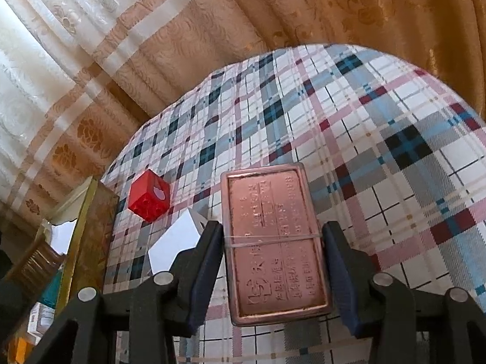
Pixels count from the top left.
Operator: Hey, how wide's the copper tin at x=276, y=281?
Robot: 4.0 cm
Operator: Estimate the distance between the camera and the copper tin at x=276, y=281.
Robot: 9.8 cm
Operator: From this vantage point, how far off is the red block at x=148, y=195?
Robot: 23.1 cm
